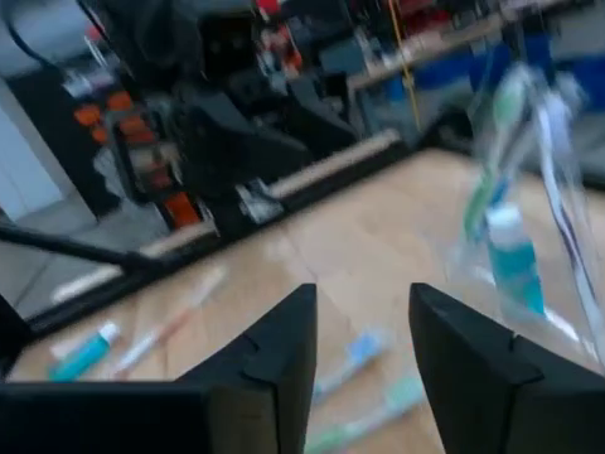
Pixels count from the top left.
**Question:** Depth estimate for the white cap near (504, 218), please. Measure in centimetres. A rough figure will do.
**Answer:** 28cm

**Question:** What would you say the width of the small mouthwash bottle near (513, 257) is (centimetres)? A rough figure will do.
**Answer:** 3cm

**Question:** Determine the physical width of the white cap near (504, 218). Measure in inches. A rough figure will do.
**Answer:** 1in

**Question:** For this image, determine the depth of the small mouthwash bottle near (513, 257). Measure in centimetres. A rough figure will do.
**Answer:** 29cm

